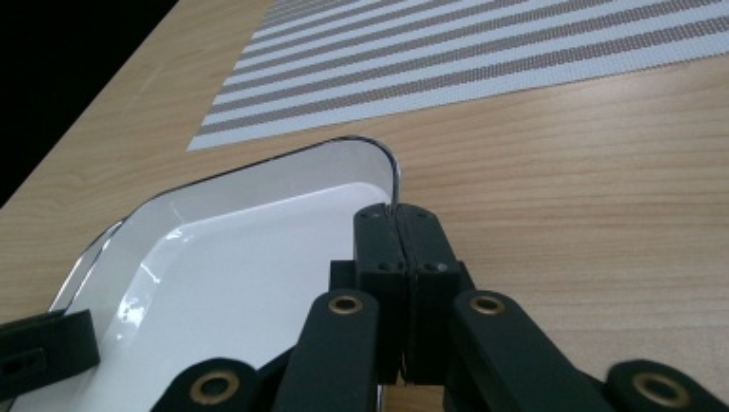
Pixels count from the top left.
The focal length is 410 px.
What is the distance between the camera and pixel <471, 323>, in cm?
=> 6.7cm
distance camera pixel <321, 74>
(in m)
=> 0.281m
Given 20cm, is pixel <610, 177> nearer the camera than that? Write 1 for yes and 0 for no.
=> 1
